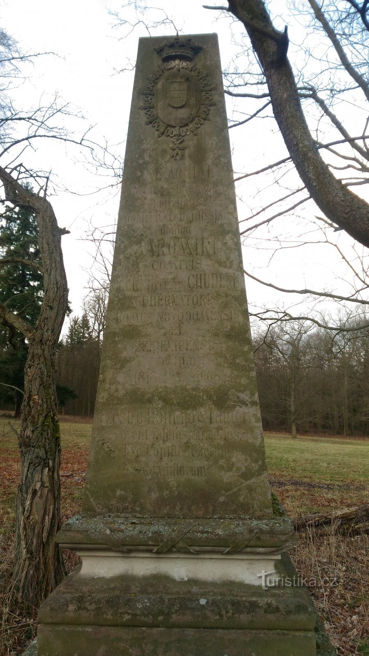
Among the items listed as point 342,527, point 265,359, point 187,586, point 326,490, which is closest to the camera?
point 187,586

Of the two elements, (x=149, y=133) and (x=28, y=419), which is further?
(x=28, y=419)

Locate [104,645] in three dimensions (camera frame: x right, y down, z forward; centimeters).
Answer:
(-48, 192, 246)

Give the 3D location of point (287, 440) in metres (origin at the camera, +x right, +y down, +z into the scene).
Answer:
(7.07, 7.75, 27.98)

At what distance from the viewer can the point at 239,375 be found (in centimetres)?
308

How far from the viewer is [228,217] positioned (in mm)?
3330

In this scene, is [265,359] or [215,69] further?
[265,359]

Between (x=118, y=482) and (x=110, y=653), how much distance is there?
38.7 inches

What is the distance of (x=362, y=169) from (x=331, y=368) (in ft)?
79.6

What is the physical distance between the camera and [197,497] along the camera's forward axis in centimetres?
294

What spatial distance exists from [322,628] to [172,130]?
158 inches

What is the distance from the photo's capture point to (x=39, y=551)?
4.63 metres

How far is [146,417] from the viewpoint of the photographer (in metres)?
3.06

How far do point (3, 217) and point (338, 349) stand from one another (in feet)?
21.6

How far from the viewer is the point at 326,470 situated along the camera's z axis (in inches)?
591

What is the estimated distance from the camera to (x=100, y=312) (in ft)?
42.8

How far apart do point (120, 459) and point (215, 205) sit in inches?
84.5

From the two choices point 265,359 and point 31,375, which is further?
point 265,359

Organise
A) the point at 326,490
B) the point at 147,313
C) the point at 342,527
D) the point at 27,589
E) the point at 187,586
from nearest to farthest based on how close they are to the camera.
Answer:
the point at 187,586 → the point at 147,313 → the point at 27,589 → the point at 342,527 → the point at 326,490

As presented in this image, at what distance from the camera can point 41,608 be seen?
8.25 feet

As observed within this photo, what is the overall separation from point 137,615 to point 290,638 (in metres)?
0.92

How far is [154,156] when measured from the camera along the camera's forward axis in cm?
349

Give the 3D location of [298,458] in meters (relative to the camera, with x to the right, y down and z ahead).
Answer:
(5.05, 5.77, 18.03)
